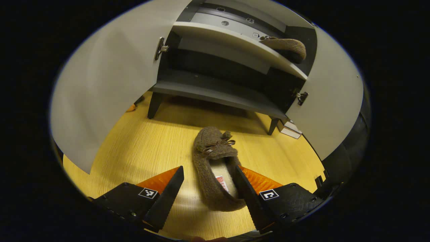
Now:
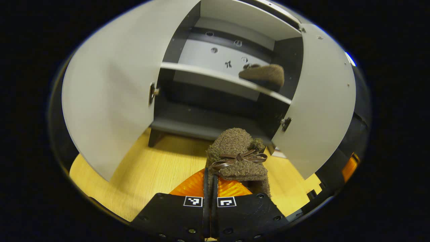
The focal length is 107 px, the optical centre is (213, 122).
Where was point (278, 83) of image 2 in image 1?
[302, 55]
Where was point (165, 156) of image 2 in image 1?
[168, 128]
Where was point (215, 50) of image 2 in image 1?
[226, 23]
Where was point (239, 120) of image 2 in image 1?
[250, 91]
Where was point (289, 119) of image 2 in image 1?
[305, 93]
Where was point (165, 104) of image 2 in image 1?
[168, 70]
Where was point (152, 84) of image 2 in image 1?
[162, 39]
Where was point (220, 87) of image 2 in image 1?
[230, 57]
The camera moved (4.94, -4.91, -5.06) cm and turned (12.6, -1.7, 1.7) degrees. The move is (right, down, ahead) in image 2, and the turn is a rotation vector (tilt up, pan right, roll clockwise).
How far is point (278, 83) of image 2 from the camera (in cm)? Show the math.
In image 1: (302, 55)
Lens distortion: too large to triangulate
Estimated depth ≈ 24.3 cm
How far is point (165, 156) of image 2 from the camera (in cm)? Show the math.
In image 1: (168, 128)
Lens distortion: too large to triangulate
Estimated depth ≈ 33.3 cm
